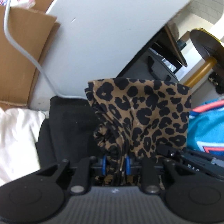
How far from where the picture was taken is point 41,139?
0.640 ft

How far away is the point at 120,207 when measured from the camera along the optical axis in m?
0.045

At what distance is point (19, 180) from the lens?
5.4 cm

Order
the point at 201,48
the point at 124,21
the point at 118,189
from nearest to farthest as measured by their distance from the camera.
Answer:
the point at 118,189 → the point at 124,21 → the point at 201,48

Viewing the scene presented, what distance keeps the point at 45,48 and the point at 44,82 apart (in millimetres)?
77

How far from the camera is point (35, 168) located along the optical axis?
16.9 centimetres

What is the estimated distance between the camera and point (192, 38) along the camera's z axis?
748mm

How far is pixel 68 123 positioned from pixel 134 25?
24.8 centimetres

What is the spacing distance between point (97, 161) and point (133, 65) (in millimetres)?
489

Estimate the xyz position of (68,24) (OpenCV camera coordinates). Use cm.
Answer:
(-7.7, -15.9, 18.3)

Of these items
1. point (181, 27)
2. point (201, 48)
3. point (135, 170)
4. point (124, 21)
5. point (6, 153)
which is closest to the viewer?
point (135, 170)

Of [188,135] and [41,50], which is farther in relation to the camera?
[188,135]

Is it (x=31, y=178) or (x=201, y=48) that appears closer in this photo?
(x=31, y=178)

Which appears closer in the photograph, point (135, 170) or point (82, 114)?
point (135, 170)

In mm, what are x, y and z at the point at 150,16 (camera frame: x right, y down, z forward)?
(86, -220, 223)

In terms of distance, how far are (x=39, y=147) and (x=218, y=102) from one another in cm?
35.6

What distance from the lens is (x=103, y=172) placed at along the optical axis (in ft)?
0.307

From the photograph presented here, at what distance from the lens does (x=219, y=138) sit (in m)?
0.188

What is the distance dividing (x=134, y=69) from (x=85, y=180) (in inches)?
20.76

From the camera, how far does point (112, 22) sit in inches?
8.33

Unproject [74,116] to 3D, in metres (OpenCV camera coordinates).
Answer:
(-0.076, 0.009, 0.249)

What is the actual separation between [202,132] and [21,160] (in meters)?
0.349

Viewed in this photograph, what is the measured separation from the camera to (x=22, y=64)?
185mm
